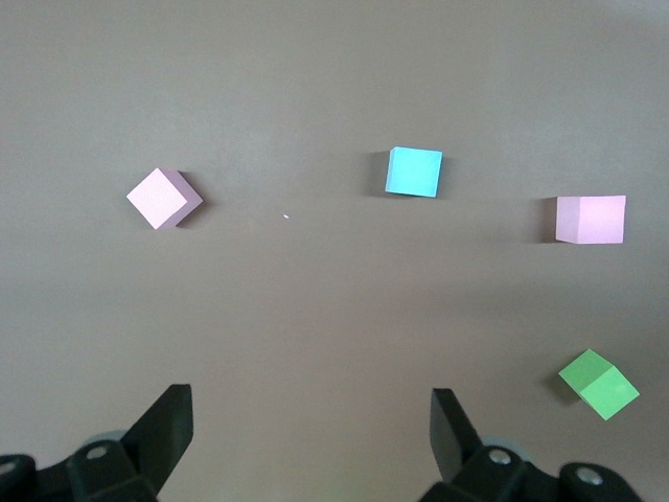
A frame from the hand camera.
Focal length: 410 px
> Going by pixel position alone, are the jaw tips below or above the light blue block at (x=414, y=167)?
Below.
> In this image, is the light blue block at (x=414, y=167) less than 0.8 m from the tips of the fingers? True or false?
True.
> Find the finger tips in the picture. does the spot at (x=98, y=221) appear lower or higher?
Higher.
